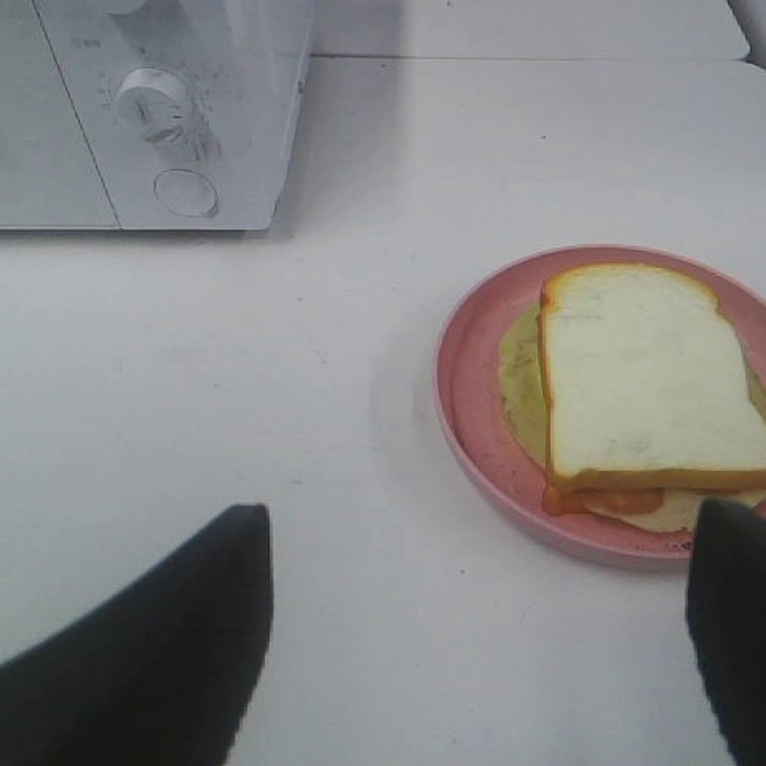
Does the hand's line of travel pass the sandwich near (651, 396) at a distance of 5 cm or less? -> no
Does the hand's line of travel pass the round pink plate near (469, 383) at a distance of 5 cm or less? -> no
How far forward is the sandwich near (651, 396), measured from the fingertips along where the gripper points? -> about 254 mm
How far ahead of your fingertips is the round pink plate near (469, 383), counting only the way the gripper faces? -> about 309 mm
